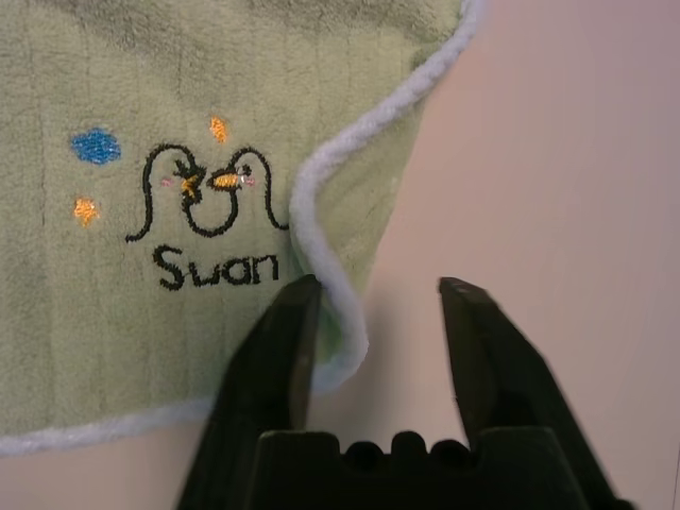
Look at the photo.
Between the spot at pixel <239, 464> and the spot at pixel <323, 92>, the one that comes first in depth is the spot at pixel <239, 464>.
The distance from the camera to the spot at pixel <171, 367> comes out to 15 centimetres.
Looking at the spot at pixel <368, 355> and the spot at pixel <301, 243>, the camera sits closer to the spot at pixel <301, 243>.
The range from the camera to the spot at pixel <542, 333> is 26 centimetres.
